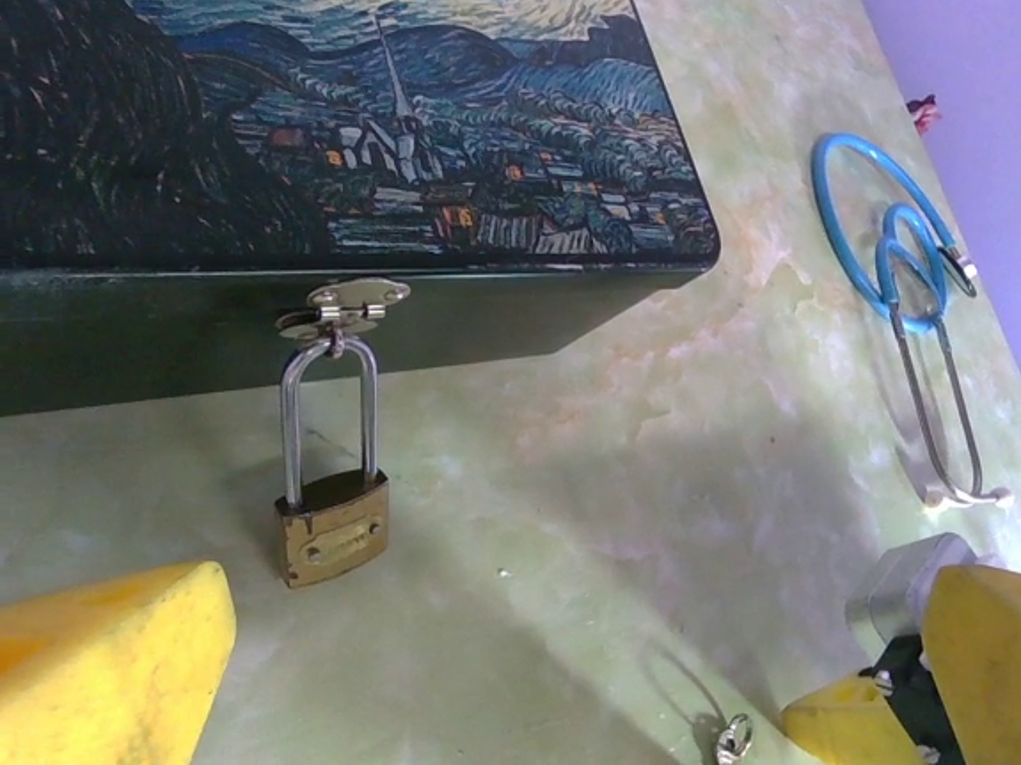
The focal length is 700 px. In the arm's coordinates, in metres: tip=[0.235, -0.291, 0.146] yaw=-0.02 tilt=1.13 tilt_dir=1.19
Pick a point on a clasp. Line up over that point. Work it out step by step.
Clasp: pixel (348, 302)
Spot straight below the gripper: (286, 630)
Error right in the image ≈ -0.021 m (as if seen from straight overhead; perspective puts the point's pixel right of the landing spot)
Error up in the image ≈ 0.060 m
Image right, in the arm's axes = (cos(yaw), sin(yaw)) = (cos(-0.02), sin(-0.02)) = (1.000, -0.020)
Image up, in the arm's axes = (-sin(yaw), cos(yaw)) = (0.020, 1.000)
Move = error right × image right + error up × image up = -0.021 × (1.000, -0.020) + 0.060 × (0.020, 1.000) = (-0.020, 0.060) m
Target = tip + move = (0.235, -0.291) + (-0.020, 0.060) = (0.215, -0.231) m
Distance to move = √((-0.020)² + 0.060²) = 0.063 m
Already lined up (within 0.02 m)? 0.063 ≥ 0.02, so no
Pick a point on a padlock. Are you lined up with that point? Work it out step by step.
Padlock: pixel (332, 524)
Spot straight below the gripper: (286, 630)
Error right in the image ≈ 0.000 m
Error up in the image ≈ 0.025 m
Image right, in the arm's axes = (cos(yaw), sin(yaw)) = (cos(-0.02), sin(-0.02)) = (1.000, -0.020)
Image up, in the arm's axes = (-sin(yaw), cos(yaw)) = (0.020, 1.000)
Move = error right × image right + error up × image up = 0.000 × (1.000, -0.020) + 0.025 × (0.020, 1.000) = (0.001, 0.025) m
Target = tip + move = (0.235, -0.291) + (0.001, 0.025) = (0.236, -0.266) m
Distance to move = √(0.001² + 0.025²) = 0.025 m
Lined up (within 0.02 m)? 0.025 ≥ 0.02, so no
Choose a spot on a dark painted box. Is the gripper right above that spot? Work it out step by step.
Dark painted box: pixel (354, 91)
Spot straight below the gripper: (286, 630)
Error right in the image ≈ -0.033 m (as if seen from straight overhead; perspective puts the point's pixel right of the landing spot)
Error up in the image ≈ 0.107 m
Image right, in the arm's axes = (cos(yaw), sin(yaw)) = (cos(-0.02), sin(-0.02)) = (1.000, -0.020)
Image up, in the arm's axes = (-sin(yaw), cos(yaw)) = (0.020, 1.000)
Move = error right × image right + error up × image up = -0.033 × (1.000, -0.020) + 0.107 × (0.020, 1.000) = (-0.031, 0.108) m
Target = tip + move = (0.235, -0.291) + (-0.031, 0.108) = (0.204, -0.183) m
Distance to move = √((-0.031)² + 0.108²) = 0.112 m
Lined up (within 0.02 m)? 0.112 ≥ 0.02, so no
